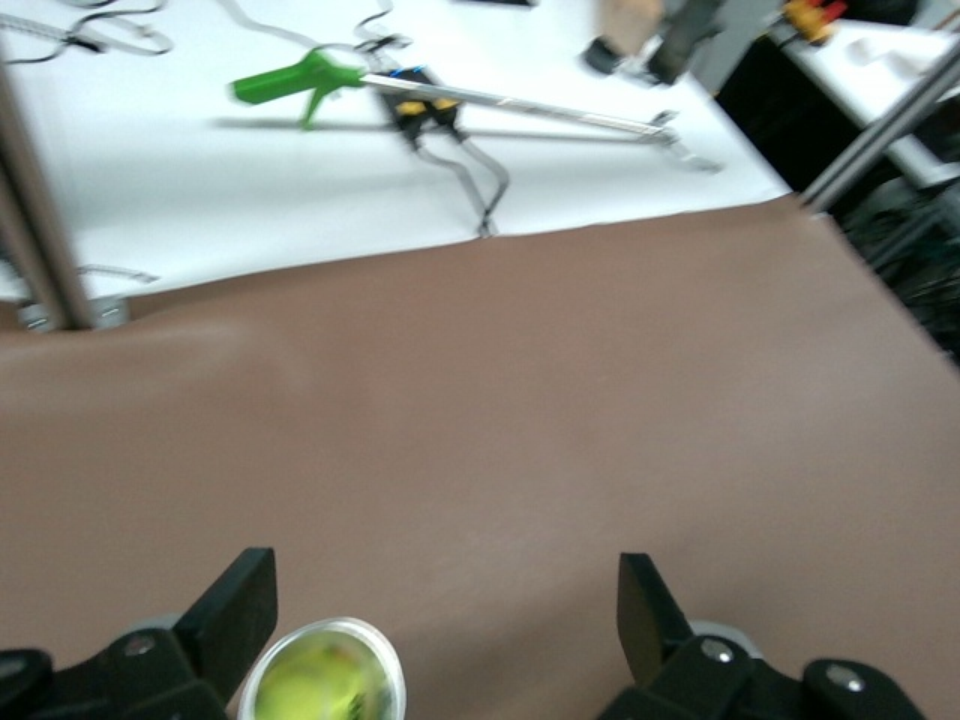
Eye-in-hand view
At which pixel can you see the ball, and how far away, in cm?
(306,693), 29.7 cm
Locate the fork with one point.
I can't find the fork in this picture.
